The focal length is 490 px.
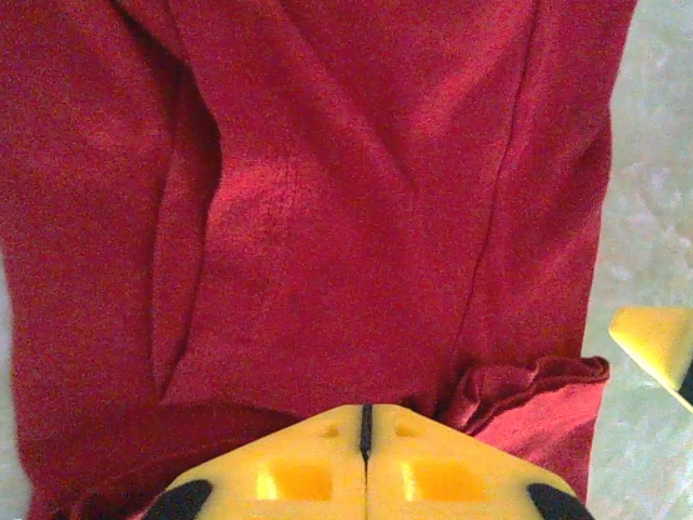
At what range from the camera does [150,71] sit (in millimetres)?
142

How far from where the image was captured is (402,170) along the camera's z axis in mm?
185

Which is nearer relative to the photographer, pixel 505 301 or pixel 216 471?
pixel 216 471

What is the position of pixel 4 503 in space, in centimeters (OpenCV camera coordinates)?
(-9.8, 7.0, 14.5)

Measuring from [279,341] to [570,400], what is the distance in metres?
0.153

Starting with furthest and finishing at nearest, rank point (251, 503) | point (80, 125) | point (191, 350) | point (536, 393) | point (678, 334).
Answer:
point (536, 393), point (678, 334), point (191, 350), point (80, 125), point (251, 503)

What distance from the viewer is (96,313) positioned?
14.7 centimetres

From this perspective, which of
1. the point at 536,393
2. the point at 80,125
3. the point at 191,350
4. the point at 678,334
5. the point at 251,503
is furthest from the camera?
the point at 536,393

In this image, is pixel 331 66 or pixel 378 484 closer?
pixel 378 484

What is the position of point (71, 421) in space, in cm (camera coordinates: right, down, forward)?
(-8.1, 4.8, 14.7)

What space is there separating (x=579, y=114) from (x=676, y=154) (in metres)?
0.113

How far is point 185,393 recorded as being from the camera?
162 mm

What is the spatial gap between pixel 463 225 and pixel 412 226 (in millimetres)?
30

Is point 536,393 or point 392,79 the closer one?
point 392,79

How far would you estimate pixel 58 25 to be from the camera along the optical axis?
0.426 ft

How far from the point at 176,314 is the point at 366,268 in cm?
6.9

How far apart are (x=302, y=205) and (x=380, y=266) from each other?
0.041 metres

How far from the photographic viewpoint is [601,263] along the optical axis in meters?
0.268

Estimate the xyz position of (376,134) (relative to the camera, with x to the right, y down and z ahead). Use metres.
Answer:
(0.011, -0.046, 0.177)

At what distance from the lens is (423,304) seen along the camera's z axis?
199 mm

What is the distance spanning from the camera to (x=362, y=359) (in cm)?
18.8

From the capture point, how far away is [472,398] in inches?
7.98

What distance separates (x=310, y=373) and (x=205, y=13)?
0.403ft
